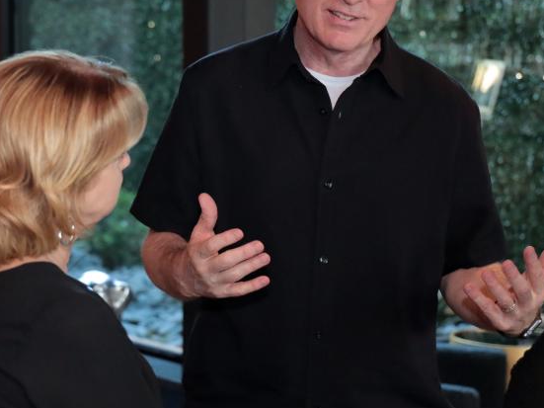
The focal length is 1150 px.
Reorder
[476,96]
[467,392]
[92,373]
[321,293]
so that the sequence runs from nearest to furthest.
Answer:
[92,373] → [321,293] → [467,392] → [476,96]

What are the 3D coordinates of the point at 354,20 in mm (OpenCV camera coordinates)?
(157, -348, 2170)

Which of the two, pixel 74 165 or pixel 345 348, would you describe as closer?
pixel 74 165

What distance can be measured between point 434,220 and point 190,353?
0.55 meters

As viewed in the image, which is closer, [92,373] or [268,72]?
[92,373]

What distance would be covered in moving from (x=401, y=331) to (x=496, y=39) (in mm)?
2144

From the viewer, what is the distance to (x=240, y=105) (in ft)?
7.37

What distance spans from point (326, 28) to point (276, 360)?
2.09ft

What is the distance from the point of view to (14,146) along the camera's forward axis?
159 cm

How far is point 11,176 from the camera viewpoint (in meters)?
1.60

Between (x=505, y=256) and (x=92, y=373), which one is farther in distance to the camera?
(x=505, y=256)

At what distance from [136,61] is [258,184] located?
2248 mm

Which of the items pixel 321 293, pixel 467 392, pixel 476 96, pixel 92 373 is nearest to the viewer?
pixel 92 373

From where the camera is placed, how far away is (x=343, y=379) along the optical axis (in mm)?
2186

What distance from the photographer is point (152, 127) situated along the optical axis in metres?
4.30

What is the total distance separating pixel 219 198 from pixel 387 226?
0.33 m

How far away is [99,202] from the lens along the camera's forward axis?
1690mm

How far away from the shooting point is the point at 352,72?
2257 mm

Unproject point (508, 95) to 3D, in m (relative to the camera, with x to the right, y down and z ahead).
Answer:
(0.86, -0.39, 4.14)

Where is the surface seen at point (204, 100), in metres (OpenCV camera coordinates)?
(-0.13, -0.20, 2.27)

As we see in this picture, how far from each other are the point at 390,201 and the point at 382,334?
0.26m

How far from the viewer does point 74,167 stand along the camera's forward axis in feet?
5.31

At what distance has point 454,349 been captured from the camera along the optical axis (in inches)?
147
